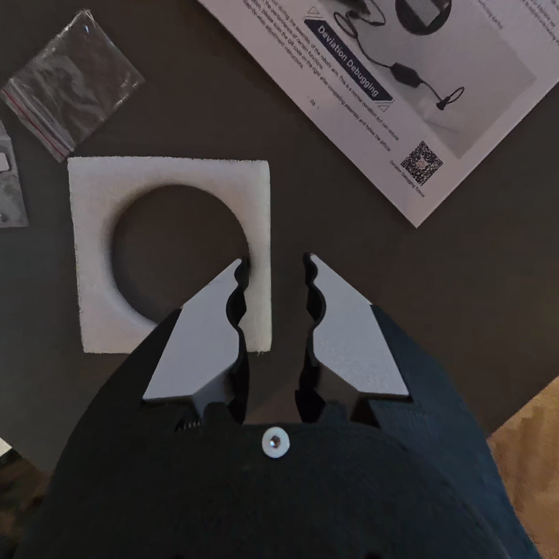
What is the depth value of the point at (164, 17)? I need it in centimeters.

Maybe 13.9 centimeters.

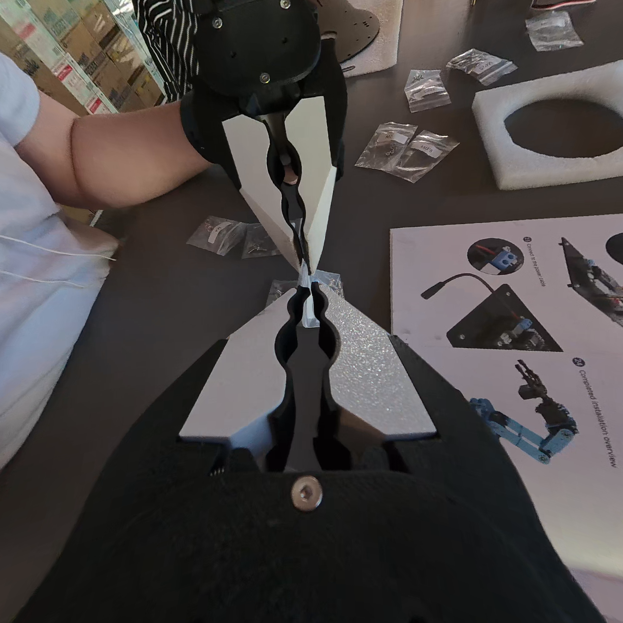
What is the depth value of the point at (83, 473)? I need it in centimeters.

Maybe 19.0 centimeters.

